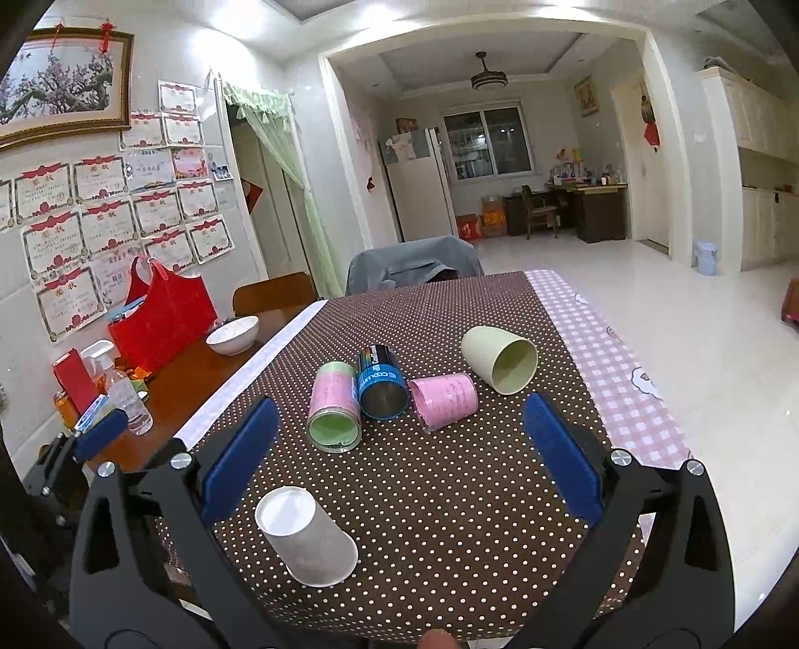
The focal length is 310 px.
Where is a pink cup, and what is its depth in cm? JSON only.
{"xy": [442, 400], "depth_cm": 34.0}
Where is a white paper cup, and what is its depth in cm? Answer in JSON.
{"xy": [317, 553], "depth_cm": 17.9}
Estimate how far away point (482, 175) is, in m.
4.63
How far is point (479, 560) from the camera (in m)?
0.19
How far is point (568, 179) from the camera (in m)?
4.06
